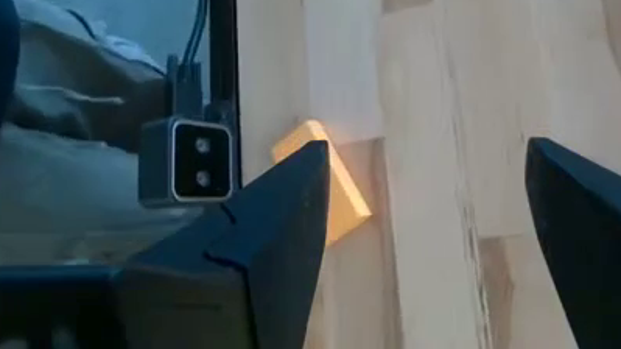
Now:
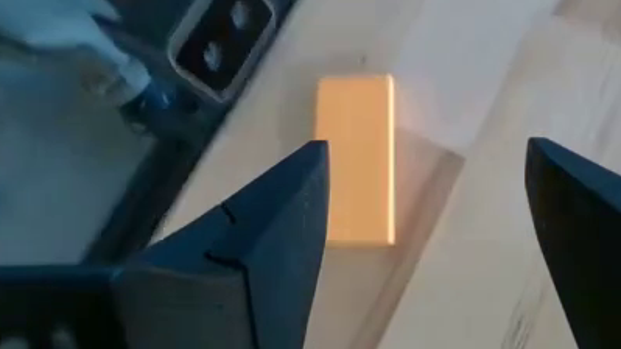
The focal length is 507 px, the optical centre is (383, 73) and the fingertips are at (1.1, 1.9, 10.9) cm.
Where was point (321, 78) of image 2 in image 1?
[272, 148]
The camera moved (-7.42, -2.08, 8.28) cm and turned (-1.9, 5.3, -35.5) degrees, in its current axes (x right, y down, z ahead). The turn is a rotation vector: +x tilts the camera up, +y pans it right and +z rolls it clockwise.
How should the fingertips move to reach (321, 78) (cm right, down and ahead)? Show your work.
Same point in image 1: (272, 148)
Lens distortion: small
Corrected for the turn = (272, 148) rotated by (1.9, -5.3, 35.5) degrees = (206, 39)
Parallax in x = 206 - 321 = -115 px
Pixels from centre = 206 - 383 = -177 px
Depth = (focal length * move right - pixels from centre * move ahead) / parallax = (507 * (-7.42) - (-177) * 8.28) / (-115) = (-3761.94 - (-1465.56)) / (-115) = -2296.38 / (-115) = 20.0 cm
Right of the camera = (x - centre x) * depth / focal length = (321 - 383) * 20.0 / 507 = -2.4 cm
Down from the camera = (y - centre y) * depth / focal length = (78 - 73) * 20.0 / 507 = 0.2 cm
From the fingertips = (right, down, depth) - fingertips = (-2.4, 0.2, 20.0) - (1.1, 1.9, 10.9) = (-3.5, -1.7, 9.1) cm
Would the fingertips close on that exact spot? no
